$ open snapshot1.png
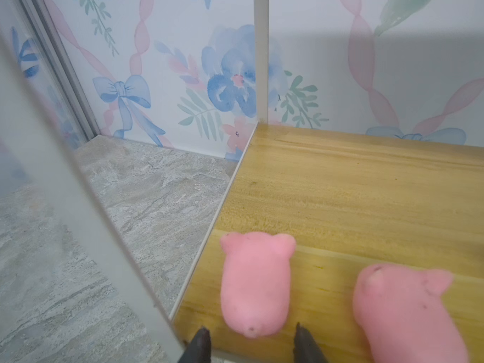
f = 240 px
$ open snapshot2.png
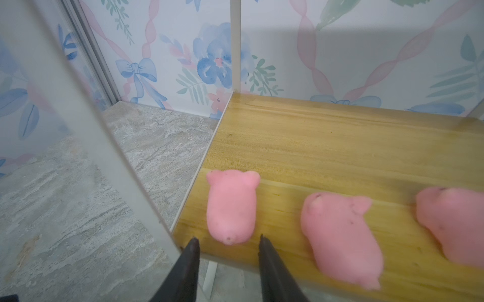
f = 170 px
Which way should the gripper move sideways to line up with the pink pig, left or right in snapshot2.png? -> right
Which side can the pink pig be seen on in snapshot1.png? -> right
